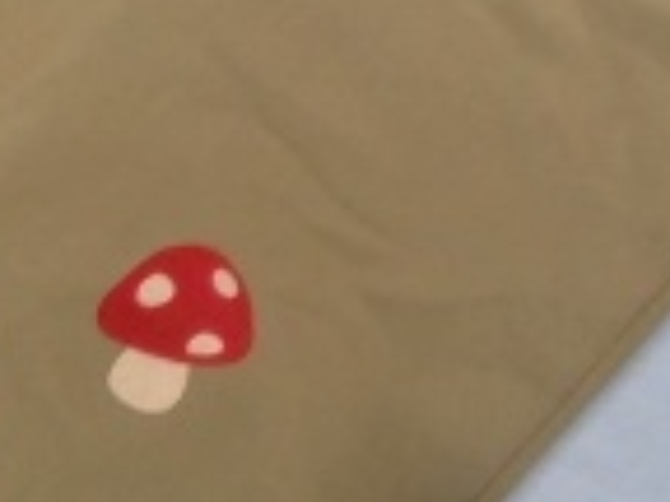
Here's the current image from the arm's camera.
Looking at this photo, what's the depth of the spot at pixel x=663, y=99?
Roughly 18.4 cm.
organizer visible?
No
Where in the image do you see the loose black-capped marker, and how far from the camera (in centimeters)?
I can't tell, because I don't see any loose black-capped marker.
